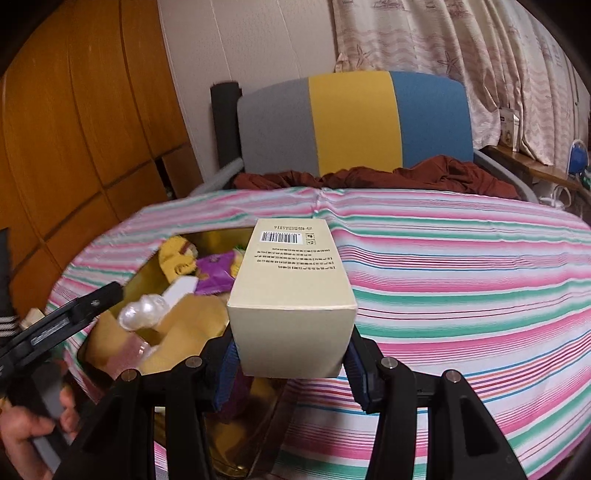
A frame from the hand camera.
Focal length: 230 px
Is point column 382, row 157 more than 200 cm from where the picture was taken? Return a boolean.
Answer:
false
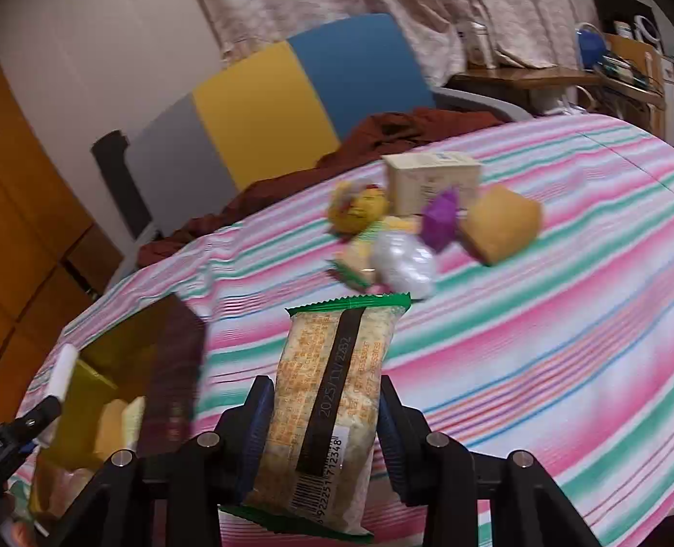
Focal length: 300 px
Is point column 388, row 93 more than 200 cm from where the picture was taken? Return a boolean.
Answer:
false
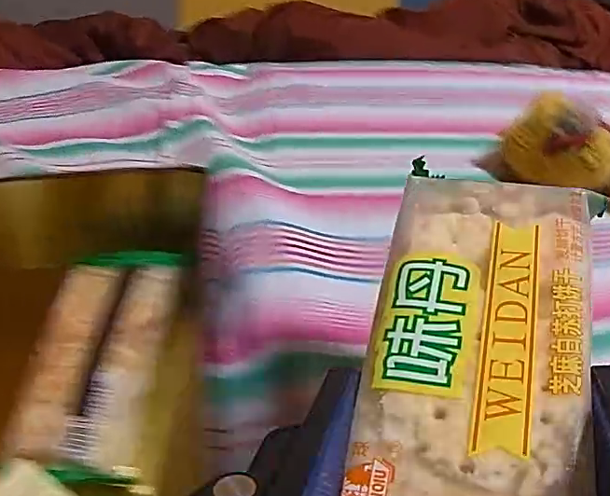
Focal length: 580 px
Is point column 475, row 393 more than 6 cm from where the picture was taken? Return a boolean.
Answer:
true
